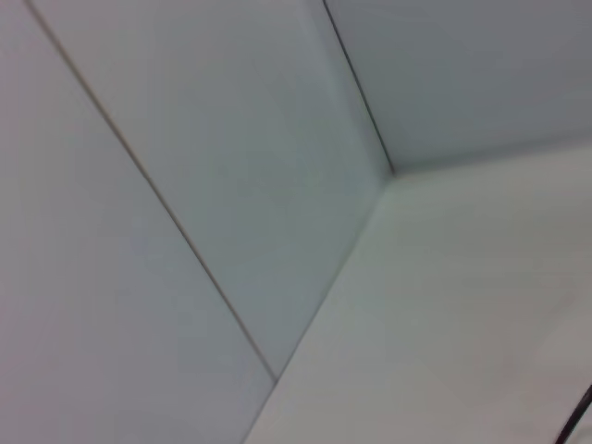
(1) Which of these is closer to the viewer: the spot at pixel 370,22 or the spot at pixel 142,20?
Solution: Closer: the spot at pixel 142,20
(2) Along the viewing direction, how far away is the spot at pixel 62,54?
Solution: It's roughly 39.7 centimeters from the lens.
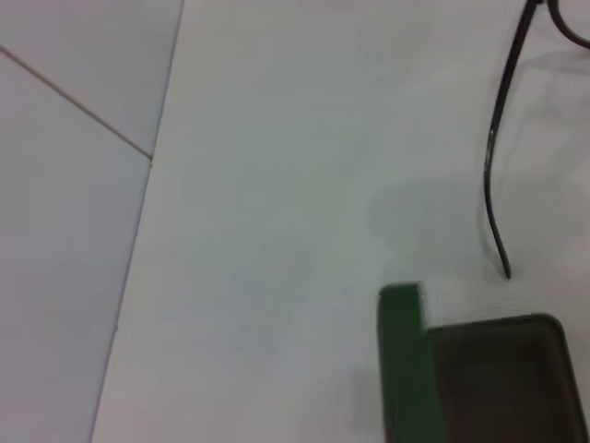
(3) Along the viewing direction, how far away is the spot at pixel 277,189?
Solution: It's roughly 37.9 centimeters from the lens.
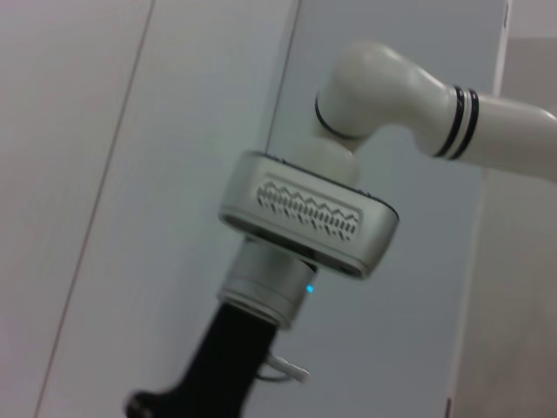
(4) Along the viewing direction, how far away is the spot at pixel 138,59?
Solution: It's roughly 65.3 centimeters from the lens.
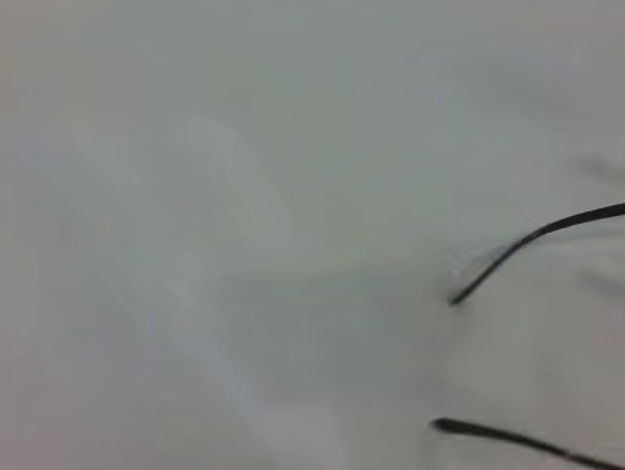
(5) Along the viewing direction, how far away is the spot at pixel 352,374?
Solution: It's roughly 36.1 centimeters from the lens.
